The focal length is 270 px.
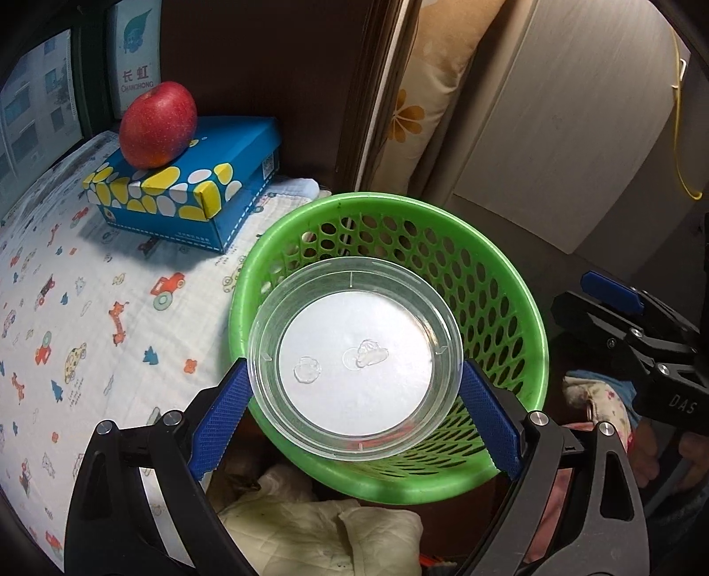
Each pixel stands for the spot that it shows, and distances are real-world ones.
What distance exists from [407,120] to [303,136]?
0.332 m

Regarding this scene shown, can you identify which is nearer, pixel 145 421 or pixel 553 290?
pixel 145 421

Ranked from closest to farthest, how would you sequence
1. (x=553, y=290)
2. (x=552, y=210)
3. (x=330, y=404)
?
(x=330, y=404) → (x=552, y=210) → (x=553, y=290)

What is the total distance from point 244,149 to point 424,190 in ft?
2.283

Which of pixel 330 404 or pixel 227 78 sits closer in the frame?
pixel 330 404

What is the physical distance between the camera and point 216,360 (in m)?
0.193

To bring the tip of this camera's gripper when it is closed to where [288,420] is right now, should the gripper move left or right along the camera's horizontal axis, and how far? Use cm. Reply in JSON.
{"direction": "left", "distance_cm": 3.1}

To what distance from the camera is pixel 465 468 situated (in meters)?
0.140

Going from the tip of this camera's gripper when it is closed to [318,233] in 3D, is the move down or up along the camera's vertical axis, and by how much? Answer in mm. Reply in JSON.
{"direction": "up", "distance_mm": 85}

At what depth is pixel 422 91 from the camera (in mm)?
446

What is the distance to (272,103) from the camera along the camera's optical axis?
0.259m

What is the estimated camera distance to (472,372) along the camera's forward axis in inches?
4.07

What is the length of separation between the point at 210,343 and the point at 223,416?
0.137 m

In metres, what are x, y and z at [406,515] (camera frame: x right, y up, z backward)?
(0.082, -0.382, -0.329)

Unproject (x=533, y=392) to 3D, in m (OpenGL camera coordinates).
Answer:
(0.145, -0.087, -0.178)

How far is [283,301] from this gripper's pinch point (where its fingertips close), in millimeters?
46

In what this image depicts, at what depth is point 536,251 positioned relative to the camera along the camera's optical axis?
578 millimetres

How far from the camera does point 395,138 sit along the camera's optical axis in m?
0.554

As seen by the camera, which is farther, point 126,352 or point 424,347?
point 126,352

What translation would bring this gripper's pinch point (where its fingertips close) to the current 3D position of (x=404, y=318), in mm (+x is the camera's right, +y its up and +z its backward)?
(24, 19, -2)

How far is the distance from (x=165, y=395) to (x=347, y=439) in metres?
0.162

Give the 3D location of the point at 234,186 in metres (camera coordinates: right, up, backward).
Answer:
(-0.113, 0.092, -0.222)

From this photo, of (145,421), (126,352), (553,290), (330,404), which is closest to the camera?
(330,404)

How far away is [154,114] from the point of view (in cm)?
15.3

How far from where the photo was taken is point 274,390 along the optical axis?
11.8 cm

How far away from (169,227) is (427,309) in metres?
0.262

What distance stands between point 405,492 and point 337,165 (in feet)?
1.113
